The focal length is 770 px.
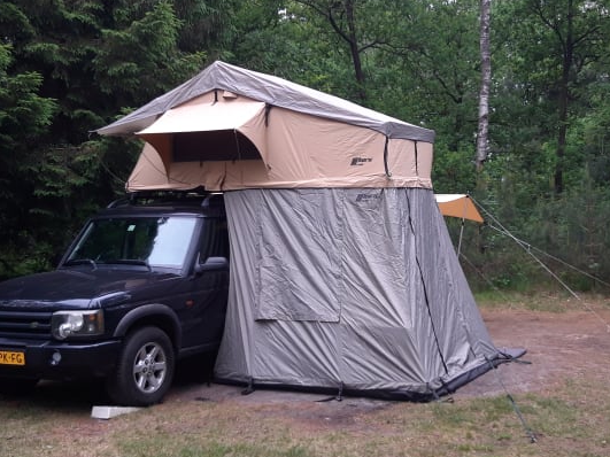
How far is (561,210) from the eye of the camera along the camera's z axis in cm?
1624

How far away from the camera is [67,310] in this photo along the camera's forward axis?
6.59 metres

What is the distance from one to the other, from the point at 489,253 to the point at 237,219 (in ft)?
30.6

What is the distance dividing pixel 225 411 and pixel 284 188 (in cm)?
239

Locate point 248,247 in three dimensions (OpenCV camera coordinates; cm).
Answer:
(-59, 20, 812)

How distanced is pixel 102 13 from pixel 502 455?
944 cm

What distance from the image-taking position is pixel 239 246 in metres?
8.14

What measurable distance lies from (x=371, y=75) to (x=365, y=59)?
1.66 meters

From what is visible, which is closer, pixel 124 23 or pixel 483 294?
pixel 124 23

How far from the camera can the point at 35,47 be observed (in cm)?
1108

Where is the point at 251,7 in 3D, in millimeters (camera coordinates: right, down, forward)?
(-1631, -6692, 23465)

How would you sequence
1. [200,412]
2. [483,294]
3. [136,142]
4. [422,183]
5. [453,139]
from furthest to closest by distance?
[453,139] → [483,294] → [136,142] → [422,183] → [200,412]

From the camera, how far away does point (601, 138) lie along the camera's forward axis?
2250 centimetres

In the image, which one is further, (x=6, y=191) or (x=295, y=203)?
(x=6, y=191)

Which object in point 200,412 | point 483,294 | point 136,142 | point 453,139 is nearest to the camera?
point 200,412

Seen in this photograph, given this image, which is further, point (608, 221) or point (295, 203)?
point (608, 221)

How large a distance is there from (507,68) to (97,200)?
18495mm

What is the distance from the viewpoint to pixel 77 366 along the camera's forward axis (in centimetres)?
655

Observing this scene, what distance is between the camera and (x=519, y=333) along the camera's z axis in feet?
37.0

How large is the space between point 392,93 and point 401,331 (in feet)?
65.9

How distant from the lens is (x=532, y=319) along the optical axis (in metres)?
12.7

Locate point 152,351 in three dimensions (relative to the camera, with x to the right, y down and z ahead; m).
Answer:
(-1.41, 1.14, 7.17)

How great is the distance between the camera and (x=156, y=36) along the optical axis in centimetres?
1151
